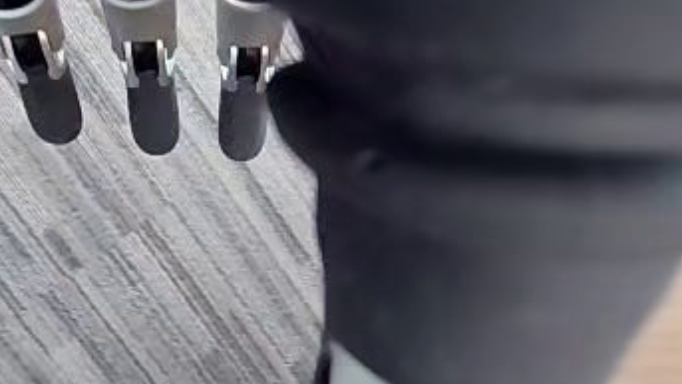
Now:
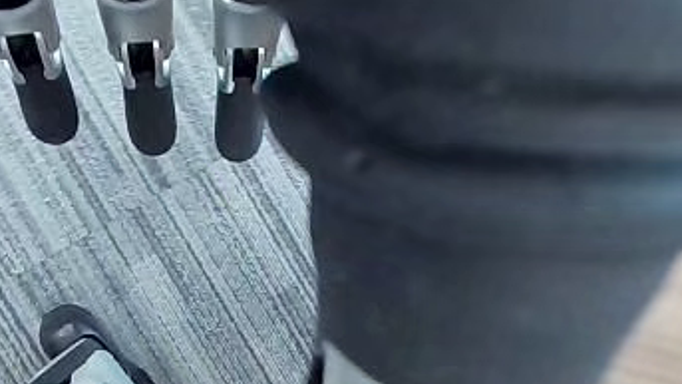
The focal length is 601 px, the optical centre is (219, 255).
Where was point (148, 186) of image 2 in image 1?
[63, 272]
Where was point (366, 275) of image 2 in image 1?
on the gripper
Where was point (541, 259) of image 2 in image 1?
on the gripper
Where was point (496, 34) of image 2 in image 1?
on the gripper
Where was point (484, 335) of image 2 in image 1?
on the gripper
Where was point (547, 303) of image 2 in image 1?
on the gripper
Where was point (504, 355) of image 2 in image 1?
on the gripper
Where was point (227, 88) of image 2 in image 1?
on the gripper
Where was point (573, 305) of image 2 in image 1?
on the gripper
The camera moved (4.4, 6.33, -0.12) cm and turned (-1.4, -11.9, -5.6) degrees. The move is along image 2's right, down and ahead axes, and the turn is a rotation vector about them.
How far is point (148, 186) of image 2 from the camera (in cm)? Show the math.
Match in image 1: (63, 272)
Lens distortion: small
With the camera's turn undone = (63, 272) rotated by (1.4, 11.9, 5.6) degrees = (191, 248)
Disparity in y = 248 - 186 = 62 px
Pixels from centre = 248 - 255 = -7 px
Depth = (focal length * move down - pixels from centre * move ahead) / disparity = (601 * 6.33 - (-7) * (-0.12)) / 62 = (3804.33 - 0.84) / 62 = 3803.49 / 62 = 61.3 cm
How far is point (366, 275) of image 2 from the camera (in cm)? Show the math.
Match in image 1: it moves with the camera, so can't triangulate
Estimated depth ~ 5.8 cm
